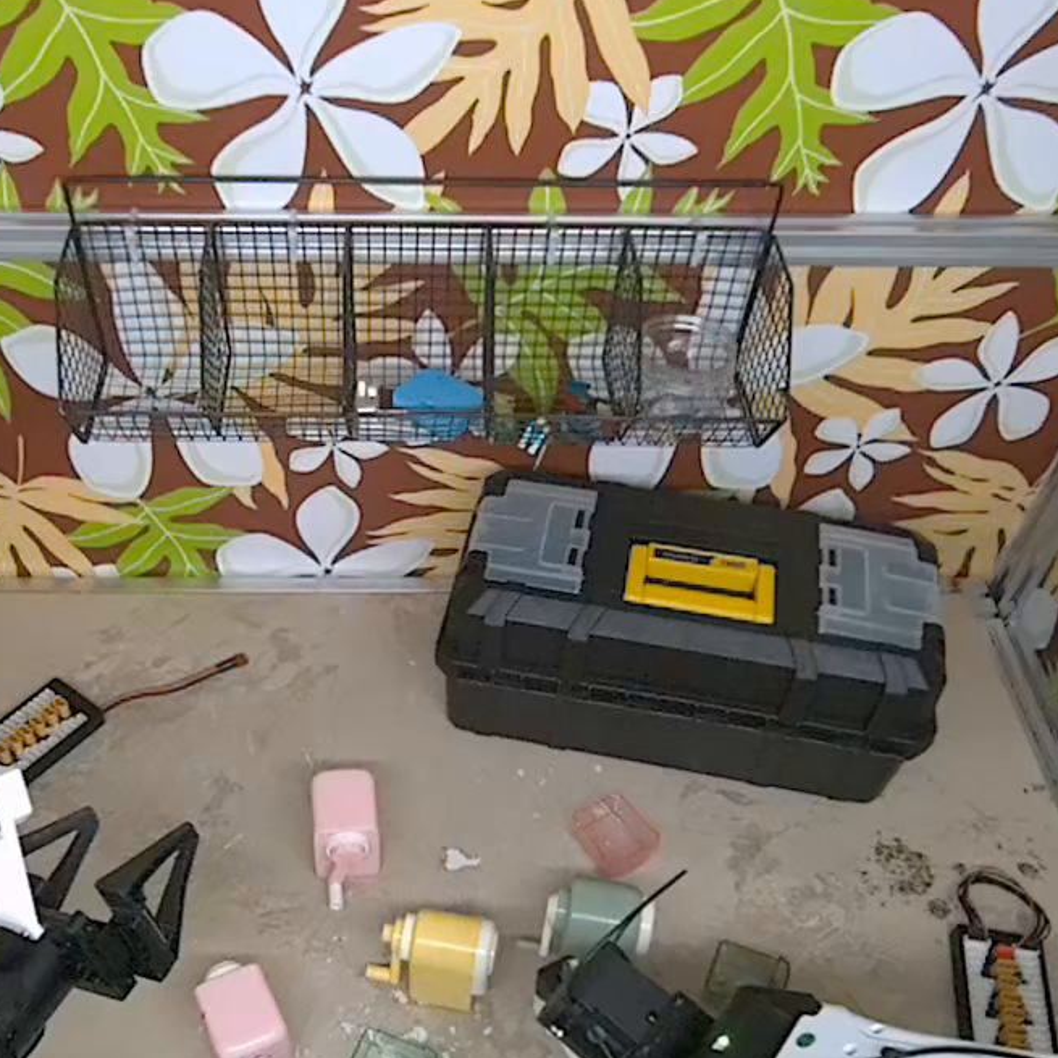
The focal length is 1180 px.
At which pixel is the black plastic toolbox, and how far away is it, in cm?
(753, 638), 95.4 cm
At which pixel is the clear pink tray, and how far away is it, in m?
(617, 840), 1.035 m
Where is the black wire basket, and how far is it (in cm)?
(508, 315), 99.2 cm
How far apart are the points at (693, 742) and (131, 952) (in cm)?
53.5
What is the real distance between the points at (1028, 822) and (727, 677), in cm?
33.7
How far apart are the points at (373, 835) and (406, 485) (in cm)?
38.8
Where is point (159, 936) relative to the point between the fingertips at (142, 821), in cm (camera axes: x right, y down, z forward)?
2.2, 5.7, -6.6
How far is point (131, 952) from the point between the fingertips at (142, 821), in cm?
9.3
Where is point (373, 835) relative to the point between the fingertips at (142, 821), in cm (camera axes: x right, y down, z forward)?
13.8, 3.6, 24.5
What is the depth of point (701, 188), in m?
0.94
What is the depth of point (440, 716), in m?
1.12
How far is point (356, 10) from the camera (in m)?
0.83
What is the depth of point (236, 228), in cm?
92.5
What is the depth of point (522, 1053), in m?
0.92
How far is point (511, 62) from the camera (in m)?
0.86
